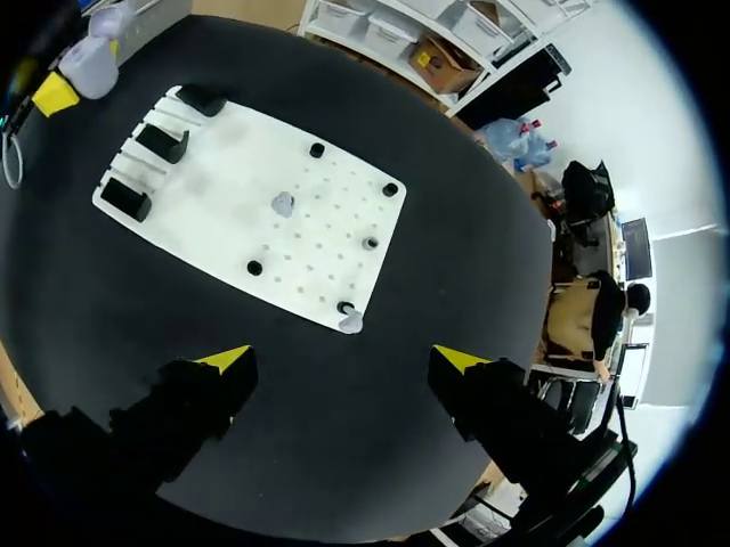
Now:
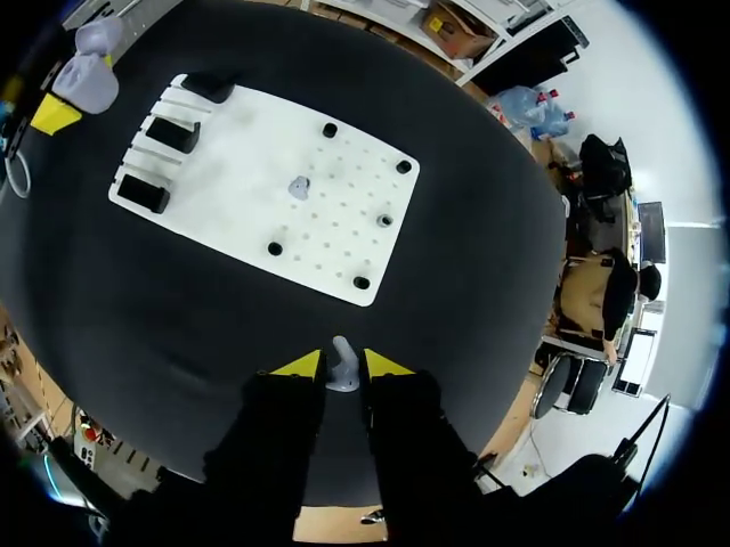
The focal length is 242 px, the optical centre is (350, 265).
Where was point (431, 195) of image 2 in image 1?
[418, 219]
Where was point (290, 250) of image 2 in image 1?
[270, 270]
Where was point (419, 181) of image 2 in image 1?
[405, 204]
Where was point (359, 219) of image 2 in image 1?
[344, 241]
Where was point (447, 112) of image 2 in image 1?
[433, 138]
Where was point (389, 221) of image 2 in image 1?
[375, 244]
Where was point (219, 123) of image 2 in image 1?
[208, 137]
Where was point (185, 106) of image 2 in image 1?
[176, 117]
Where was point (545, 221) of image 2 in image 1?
[532, 245]
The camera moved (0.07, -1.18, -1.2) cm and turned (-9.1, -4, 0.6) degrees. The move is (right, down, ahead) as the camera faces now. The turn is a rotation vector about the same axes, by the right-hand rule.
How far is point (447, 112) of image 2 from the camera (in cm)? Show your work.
Match in image 1: (433, 138)
Lens distortion: too large to triangulate
Depth: about 24.6 cm
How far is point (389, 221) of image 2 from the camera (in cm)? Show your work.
Match in image 1: (375, 244)
Lens distortion: small
Corrected for the turn = (375, 244) rotated by (9.1, 4, -0.6) degrees = (393, 204)
Shift in y = 204 - 221 = -17 px
Pixels from centre = 204 - 265 = -61 px
Depth = (focal length * move down - pixels from centre * move ahead) / shift = (242 * (-1.18) - (-61) * (-1.2)) / (-17) = (-285.56 - 73.2) / (-17) = -358.76 / (-17) = 21.1 cm
